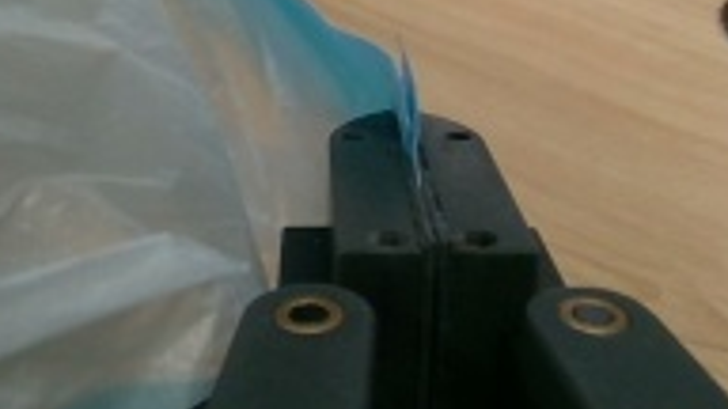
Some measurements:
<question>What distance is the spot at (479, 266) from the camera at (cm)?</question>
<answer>7.9 centimeters</answer>
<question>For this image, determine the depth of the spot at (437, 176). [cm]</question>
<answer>9.4 centimeters</answer>
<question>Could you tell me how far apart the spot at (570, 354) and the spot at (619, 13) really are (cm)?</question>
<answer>25.5 centimeters</answer>
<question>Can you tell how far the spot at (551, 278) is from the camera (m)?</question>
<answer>0.084 meters</answer>
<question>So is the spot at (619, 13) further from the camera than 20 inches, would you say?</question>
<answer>No</answer>
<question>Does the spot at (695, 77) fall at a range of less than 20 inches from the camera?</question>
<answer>Yes</answer>
